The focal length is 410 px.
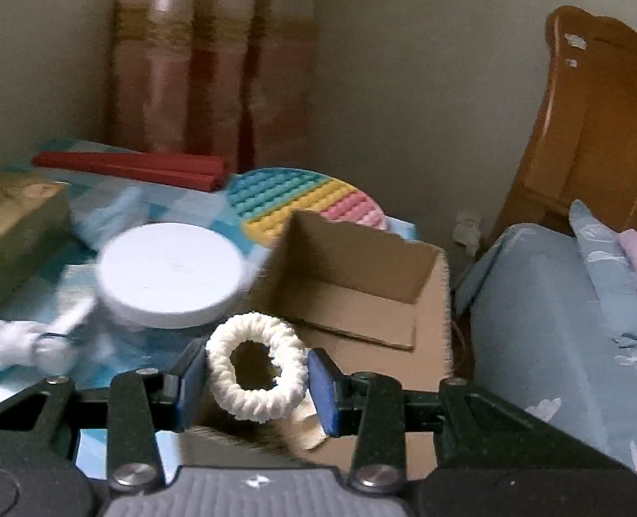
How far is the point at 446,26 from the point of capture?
36.92 inches

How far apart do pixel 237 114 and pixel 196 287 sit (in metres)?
0.541

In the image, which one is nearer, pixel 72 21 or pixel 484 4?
pixel 72 21

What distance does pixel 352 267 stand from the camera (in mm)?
363

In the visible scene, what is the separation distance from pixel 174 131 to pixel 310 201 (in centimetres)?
26.7

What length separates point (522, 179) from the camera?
0.962 meters

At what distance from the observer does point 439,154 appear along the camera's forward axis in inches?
44.20

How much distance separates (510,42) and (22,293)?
118.0 centimetres

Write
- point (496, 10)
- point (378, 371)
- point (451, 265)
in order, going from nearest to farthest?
point (378, 371)
point (496, 10)
point (451, 265)

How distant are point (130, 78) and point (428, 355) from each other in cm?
64.8

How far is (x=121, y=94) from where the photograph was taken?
2.074 feet

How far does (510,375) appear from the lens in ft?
2.428

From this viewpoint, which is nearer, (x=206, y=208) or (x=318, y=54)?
(x=206, y=208)

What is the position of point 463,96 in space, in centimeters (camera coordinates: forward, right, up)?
(102.3, 41.0, 43.8)

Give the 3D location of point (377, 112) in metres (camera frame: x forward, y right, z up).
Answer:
(1.096, 0.171, 0.406)

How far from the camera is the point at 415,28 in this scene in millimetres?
957

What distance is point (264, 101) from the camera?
2.656ft

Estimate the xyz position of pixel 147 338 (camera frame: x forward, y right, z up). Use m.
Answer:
(0.230, -0.103, -0.049)

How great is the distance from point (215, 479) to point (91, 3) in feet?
2.333

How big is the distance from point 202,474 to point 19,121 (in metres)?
0.597

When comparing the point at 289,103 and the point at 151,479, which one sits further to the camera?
the point at 289,103

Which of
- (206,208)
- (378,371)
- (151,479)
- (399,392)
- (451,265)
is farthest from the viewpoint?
(451,265)

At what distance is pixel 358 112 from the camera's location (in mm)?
1105
